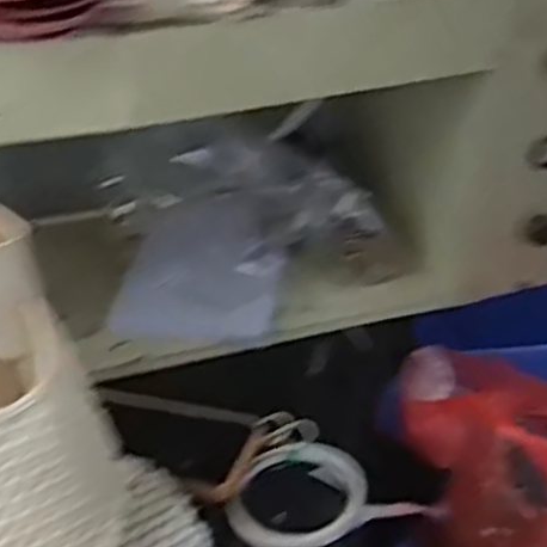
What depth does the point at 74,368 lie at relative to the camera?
1.766 feet

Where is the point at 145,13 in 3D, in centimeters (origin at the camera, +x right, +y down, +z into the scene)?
(-7.9, -16.2, 60.1)

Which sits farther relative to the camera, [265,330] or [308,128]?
[308,128]

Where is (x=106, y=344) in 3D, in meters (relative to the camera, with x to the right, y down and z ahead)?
(-0.129, 0.056, 0.742)

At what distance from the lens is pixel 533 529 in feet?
2.067

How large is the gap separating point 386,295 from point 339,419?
12.4cm

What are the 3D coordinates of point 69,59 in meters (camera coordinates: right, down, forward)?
(-0.125, -0.132, 0.597)

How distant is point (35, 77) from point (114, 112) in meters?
0.051

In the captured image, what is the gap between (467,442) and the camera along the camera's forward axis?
70.3 cm

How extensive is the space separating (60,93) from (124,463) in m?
0.233

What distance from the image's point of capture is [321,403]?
0.744m

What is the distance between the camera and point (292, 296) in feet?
2.575

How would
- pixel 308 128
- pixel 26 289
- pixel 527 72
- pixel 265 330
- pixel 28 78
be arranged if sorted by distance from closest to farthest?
pixel 26 289
pixel 28 78
pixel 527 72
pixel 265 330
pixel 308 128

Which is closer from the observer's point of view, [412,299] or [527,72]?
[527,72]

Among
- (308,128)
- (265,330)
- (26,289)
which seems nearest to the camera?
(26,289)

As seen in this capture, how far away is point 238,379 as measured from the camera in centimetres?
74.9

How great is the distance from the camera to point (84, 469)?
1.689ft

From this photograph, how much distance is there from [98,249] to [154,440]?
0.728 feet

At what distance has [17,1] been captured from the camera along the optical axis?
543mm

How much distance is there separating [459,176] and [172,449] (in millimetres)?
341

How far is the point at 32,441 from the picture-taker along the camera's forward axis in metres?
0.499

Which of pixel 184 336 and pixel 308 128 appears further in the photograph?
pixel 308 128

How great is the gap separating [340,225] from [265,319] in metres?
0.100
